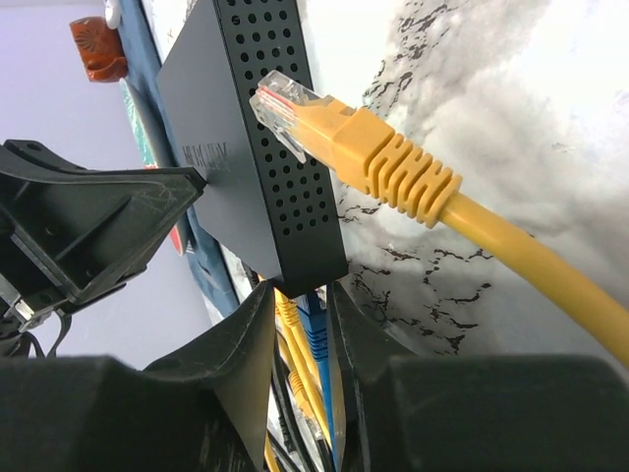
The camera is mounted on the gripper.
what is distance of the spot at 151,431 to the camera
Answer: Around 4.6 cm
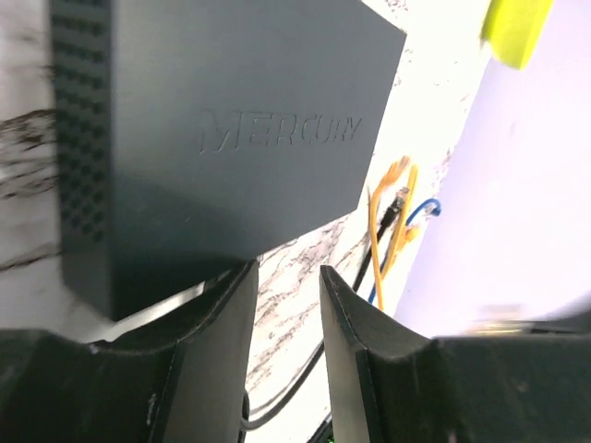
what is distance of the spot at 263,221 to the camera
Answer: Around 13.6 cm
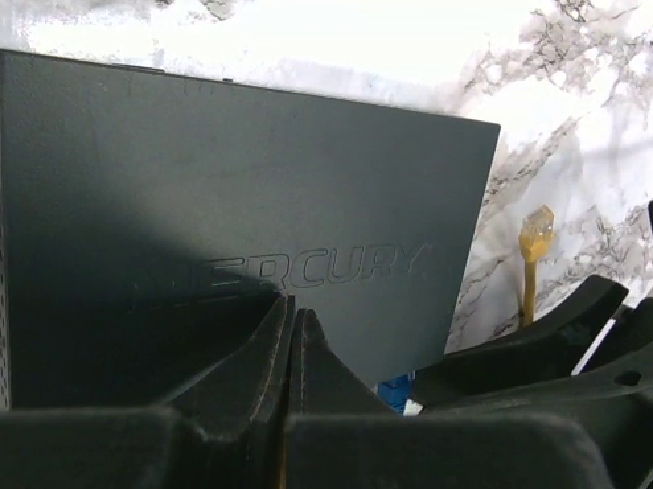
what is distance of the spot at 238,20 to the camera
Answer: Around 14.2 cm
